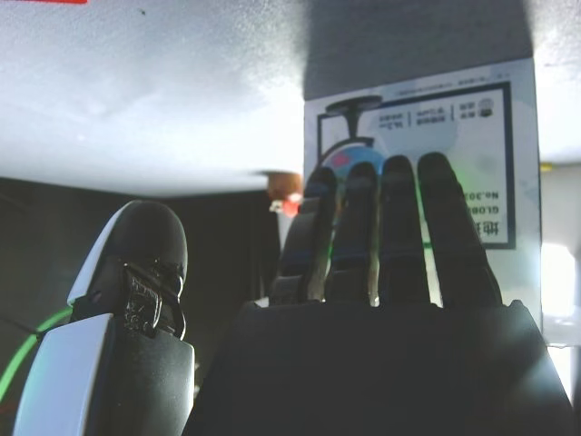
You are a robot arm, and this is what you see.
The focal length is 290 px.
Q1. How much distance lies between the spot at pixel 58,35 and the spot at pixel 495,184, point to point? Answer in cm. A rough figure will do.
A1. Around 25 cm, point to point.

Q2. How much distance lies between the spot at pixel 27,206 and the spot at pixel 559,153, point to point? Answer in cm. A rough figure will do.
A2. Around 95 cm, point to point.

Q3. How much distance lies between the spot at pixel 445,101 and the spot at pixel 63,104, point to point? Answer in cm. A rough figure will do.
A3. Around 29 cm, point to point.

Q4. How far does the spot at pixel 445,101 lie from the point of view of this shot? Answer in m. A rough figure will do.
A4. The camera is 0.18 m from the spot at pixel 445,101.

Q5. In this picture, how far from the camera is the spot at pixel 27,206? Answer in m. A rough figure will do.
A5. About 0.63 m.

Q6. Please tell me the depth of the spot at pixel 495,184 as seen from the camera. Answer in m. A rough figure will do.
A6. Maybe 0.17 m.

